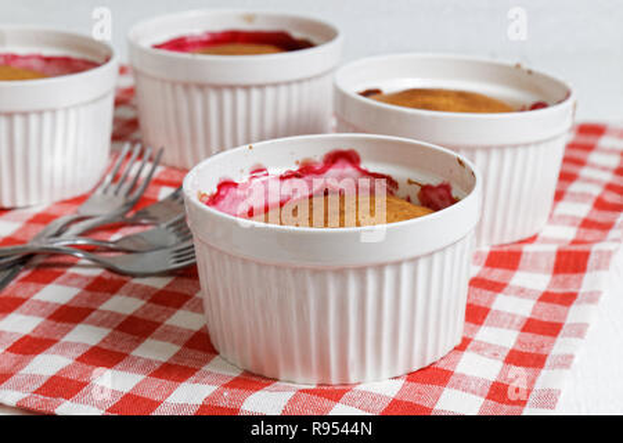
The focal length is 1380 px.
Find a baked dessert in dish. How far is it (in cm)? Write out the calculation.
Position in the image: (324, 194)
Endpoints: (200, 197), (454, 200)
Size in pixels = √((454 − 200)² + (200 − 197)²) = 254 px
Physical size ≈ 8.8 cm
Depth = focal length × physical size / size in pixels = 1380 × 8.8 / 254 = 47.8 cm
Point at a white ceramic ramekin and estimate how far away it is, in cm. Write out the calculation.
Position in the image: (337, 270)
Endpoints: (201, 281), (470, 256)
Size in pixels = √((470 − 201)² + (281 − 256)²) = 270 px
Physical size ≈ 8.6 cm
Depth = focal length × physical size / size in pixels = 1380 × 8.6 / 270 = 44.0 cm
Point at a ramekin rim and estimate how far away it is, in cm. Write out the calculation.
Position in the image: (330, 230)
Endpoints: (186, 197), (479, 183)
Size in pixels = √((479 − 186)² + (197 − 183)²) = 293 px
Physical size ≈ 8.9 cm
Depth = focal length × physical size / size in pixels = 1380 × 8.9 / 293 = 41.9 cm
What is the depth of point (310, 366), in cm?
43.9
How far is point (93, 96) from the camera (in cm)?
58.2
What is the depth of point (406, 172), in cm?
48.5
